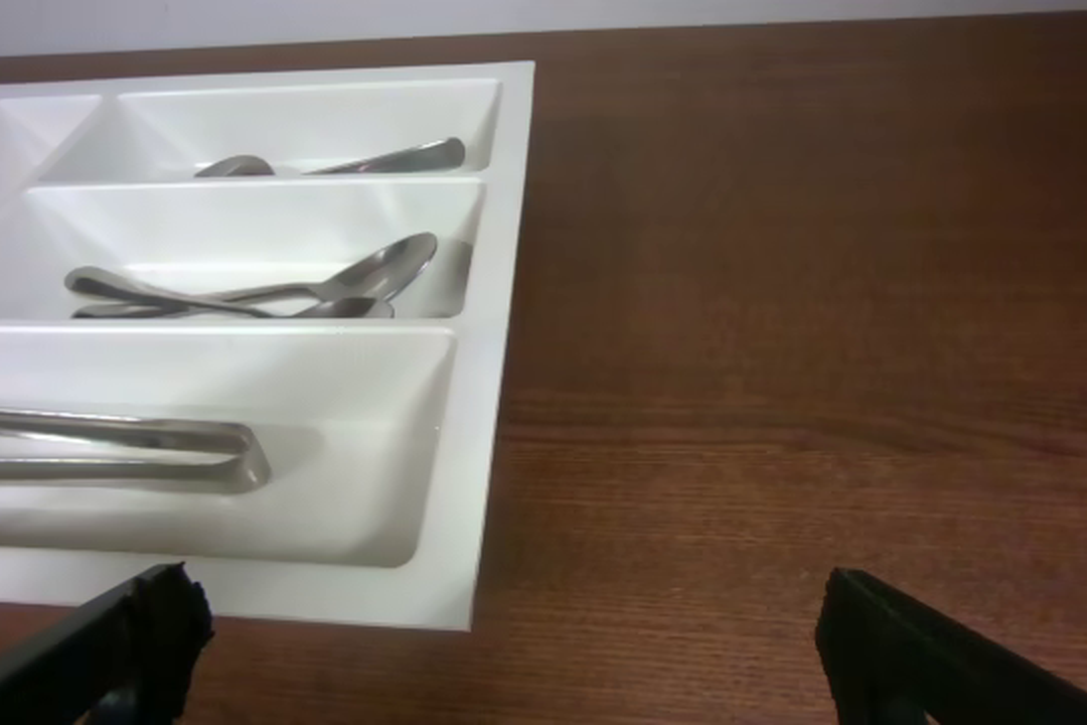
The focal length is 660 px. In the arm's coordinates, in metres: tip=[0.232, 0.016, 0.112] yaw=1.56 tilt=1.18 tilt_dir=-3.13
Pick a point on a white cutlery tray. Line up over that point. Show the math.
White cutlery tray: pixel (33, 182)
Where the gripper would land: below the picture
Gap right in the picture ≈ -0.256 m
Gap up in the picture ≈ 0.261 m
Picture right, in the arm's axes = (cos(yaw), sin(yaw)) = (cos(1.56), sin(1.56)) = (0.011, 1.000)
Picture up, in the arm's axes = (-sin(yaw), cos(yaw)) = (-1.000, 0.011)
Move = gap right · picture right + gap up · picture up = -0.256 · (0.011, 1.000) + 0.261 · (-1.000, 0.011) = (-0.264, -0.253) m
New position = tip + move = (0.232, 0.016) + (-0.264, -0.253) = (-0.032, -0.237) m
Length of the move = √((-0.264)² + (-0.253)²) = 0.366 m
Lined up before moving (within 0.02 m)? 0.366 ≥ 0.02, so no
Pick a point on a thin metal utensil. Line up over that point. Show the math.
Thin metal utensil: pixel (158, 433)
Where the gripper would land: below the picture
Gap right in the picture ≈ -0.144 m
Gap up in the picture ≈ 0.113 m
Picture right, in the arm's axes = (cos(yaw), sin(yaw)) = (cos(1.56), sin(1.56)) = (0.011, 1.000)
Picture up, in the arm's axes = (-sin(yaw), cos(yaw)) = (-1.000, 0.011)
Move = gap right · picture right + gap up · picture up = -0.144 · (0.011, 1.000) + 0.113 · (-1.000, 0.011) = (-0.115, -0.143) m
New position = tip + move = (0.232, 0.016) + (-0.115, -0.143) = (0.117, -0.127) m
Length of the move = √((-0.115)² + (-0.143)²) = 0.184 m
Lined up before moving (within 0.02 m)? 0.184 ≥ 0.02, so no
